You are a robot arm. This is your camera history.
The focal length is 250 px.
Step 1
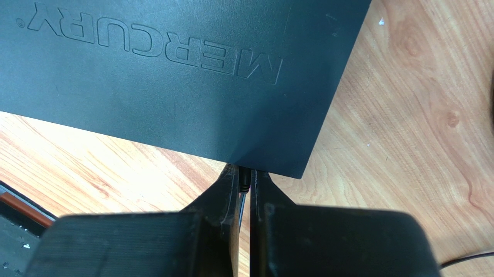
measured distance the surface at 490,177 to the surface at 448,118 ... 50mm.
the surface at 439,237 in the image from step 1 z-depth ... 164mm.
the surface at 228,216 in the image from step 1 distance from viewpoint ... 71mm.
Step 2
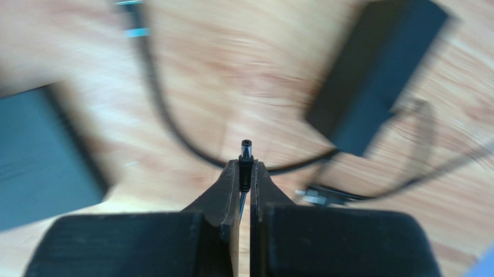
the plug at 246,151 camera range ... 139mm.
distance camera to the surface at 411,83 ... 174mm.
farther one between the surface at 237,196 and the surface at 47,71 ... The surface at 47,71.
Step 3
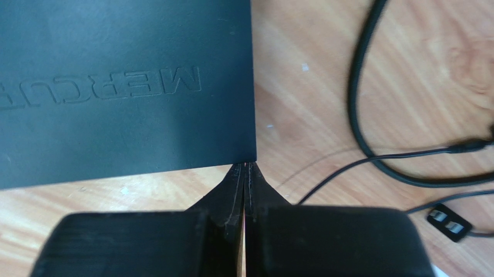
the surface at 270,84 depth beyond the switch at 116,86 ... 34mm.
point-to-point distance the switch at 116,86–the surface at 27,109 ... 39mm.
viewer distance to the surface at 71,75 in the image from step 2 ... 189mm.
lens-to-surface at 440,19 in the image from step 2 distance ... 160mm.
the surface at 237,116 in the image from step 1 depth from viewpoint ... 111mm.
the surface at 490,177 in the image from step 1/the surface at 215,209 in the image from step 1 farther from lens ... The surface at 490,177 in the image from step 1.
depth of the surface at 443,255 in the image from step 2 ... 341mm.
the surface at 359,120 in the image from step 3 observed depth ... 160mm.
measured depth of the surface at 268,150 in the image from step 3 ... 164mm.
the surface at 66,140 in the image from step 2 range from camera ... 183mm.
